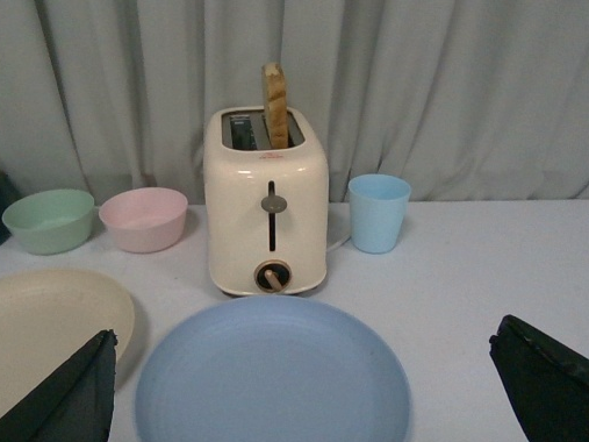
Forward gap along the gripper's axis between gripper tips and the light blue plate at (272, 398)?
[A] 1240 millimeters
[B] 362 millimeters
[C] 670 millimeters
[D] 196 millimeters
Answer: D
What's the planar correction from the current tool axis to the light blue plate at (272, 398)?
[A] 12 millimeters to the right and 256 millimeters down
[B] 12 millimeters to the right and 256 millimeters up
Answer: A
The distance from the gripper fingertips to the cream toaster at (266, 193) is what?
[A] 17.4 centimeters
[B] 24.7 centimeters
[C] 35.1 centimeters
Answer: C
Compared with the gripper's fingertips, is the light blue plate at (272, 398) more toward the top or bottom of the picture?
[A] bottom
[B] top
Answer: A
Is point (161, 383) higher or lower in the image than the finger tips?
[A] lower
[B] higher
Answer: A
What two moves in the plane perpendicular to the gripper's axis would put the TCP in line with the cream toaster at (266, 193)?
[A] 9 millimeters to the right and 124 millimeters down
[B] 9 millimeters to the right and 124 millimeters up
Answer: A
